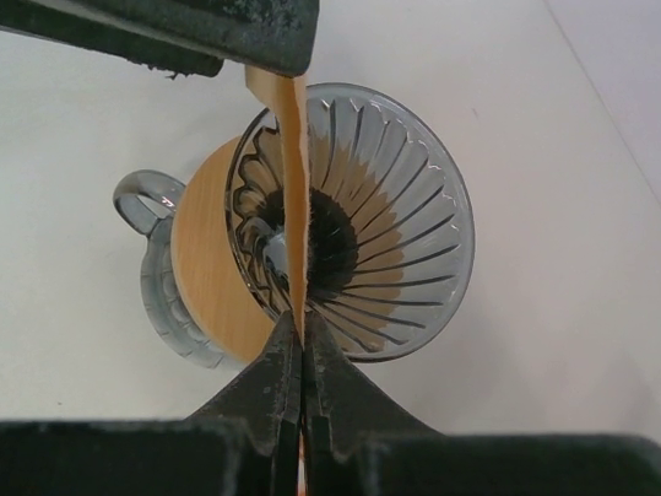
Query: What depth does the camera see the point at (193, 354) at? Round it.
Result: Somewhere near 32 centimeters.
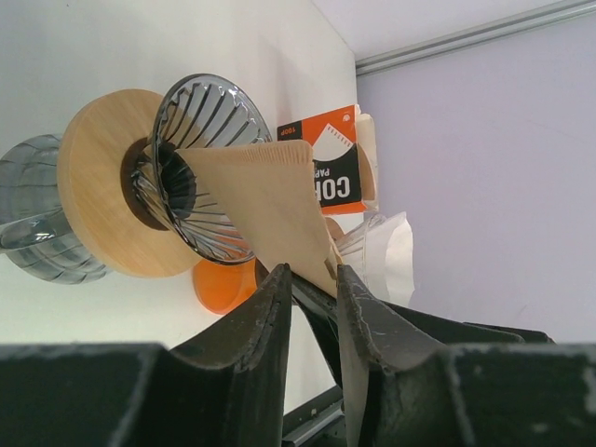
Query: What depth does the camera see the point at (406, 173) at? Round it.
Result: Somewhere near 90 centimeters.
